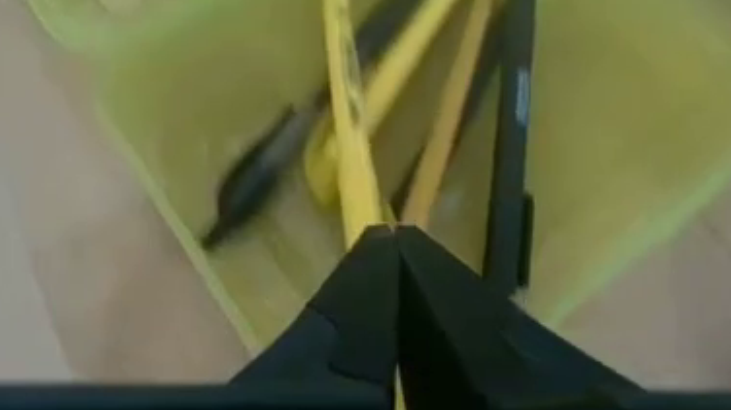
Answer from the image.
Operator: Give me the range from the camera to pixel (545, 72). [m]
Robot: 0.221m
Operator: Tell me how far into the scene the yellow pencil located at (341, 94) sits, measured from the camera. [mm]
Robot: 193mm
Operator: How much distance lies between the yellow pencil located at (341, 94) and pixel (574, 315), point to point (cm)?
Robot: 9.4cm
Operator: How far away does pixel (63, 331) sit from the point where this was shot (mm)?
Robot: 179mm
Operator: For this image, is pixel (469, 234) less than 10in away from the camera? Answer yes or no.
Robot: yes
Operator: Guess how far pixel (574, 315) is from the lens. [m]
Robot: 0.183m
